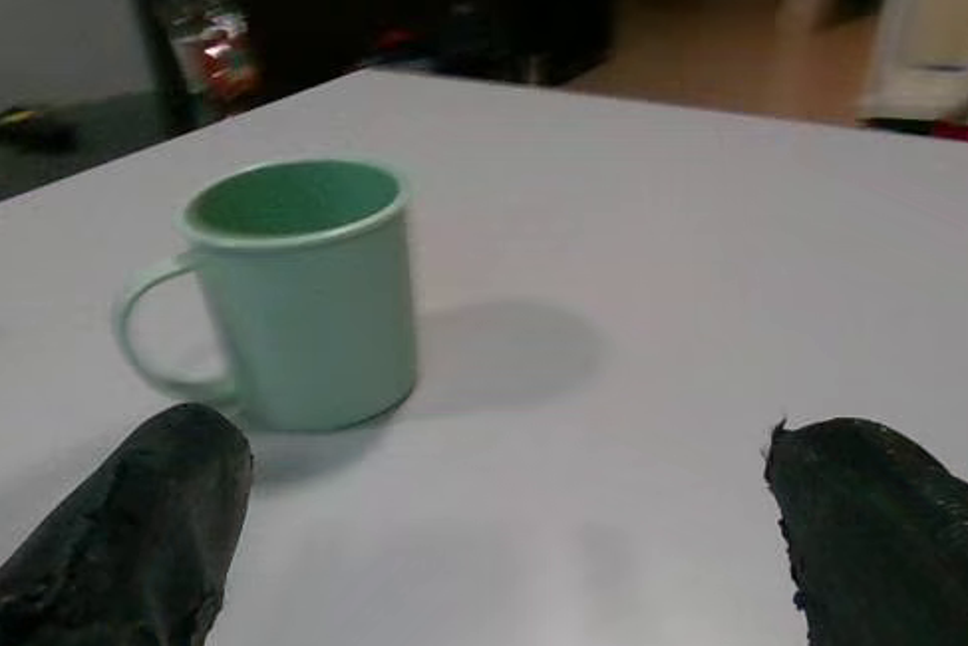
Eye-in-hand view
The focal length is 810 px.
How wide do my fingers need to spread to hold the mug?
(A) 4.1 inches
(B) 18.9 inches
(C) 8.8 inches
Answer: A
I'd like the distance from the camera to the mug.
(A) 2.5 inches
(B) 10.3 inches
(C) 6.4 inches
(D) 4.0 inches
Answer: B
